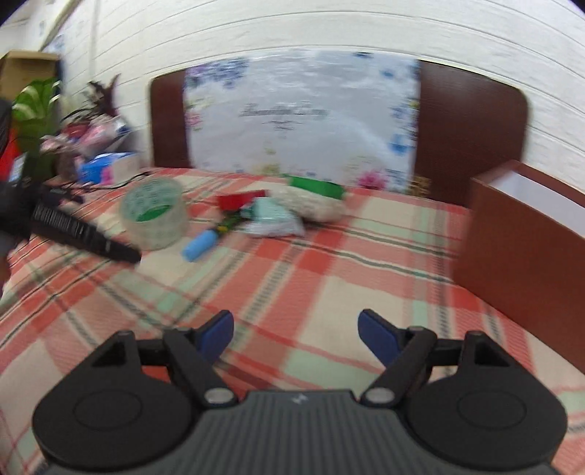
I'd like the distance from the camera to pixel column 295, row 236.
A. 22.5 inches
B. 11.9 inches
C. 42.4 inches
B
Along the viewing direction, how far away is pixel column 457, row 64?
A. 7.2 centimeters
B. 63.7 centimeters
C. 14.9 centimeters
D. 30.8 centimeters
D
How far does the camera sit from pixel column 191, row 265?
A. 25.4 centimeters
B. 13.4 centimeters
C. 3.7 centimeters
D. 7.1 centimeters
A
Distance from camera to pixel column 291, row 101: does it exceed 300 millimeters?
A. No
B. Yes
B
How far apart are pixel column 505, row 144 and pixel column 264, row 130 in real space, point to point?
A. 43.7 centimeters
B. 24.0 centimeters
A
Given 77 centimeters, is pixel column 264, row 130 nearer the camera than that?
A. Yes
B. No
A
